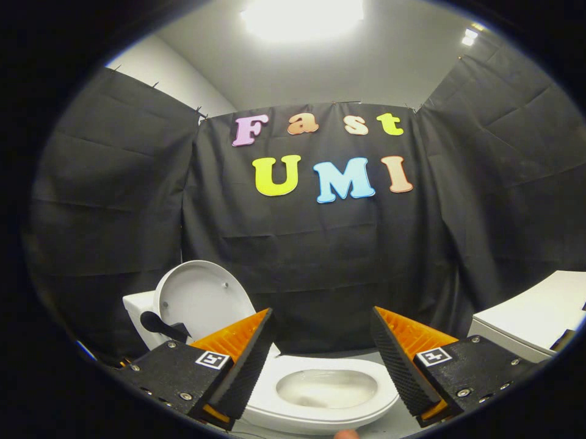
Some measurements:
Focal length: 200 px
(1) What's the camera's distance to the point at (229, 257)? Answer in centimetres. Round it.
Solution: 113 cm or so.
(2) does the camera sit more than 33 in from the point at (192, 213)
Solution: yes
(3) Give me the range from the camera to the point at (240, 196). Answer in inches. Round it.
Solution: Around 48 in.
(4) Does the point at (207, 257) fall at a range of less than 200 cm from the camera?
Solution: yes
